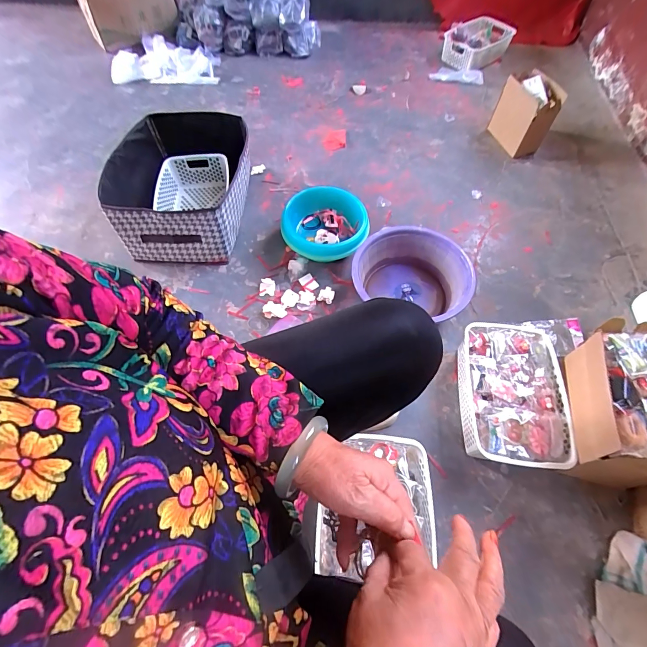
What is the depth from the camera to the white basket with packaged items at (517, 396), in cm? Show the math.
Edges: (517, 325), (517, 465)
Actual span across the view ≈ 30.5 cm
Span in the image = 465 − 325 = 140 px
Focal length ≈ 350 px
Depth = focal length × actual span ÷ span in the image = 350 × 30.5 ÷ 140 = 76.2 cm
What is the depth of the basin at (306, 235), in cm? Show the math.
Edges: (279, 224), (369, 224)
Actual span across the view ≈ 24.8 cm
Span in the image = 369 − 279 = 90 px
Depth = focal length × actual span ÷ span in the image = 350 × 24.8 ÷ 90 = 96.4 cm
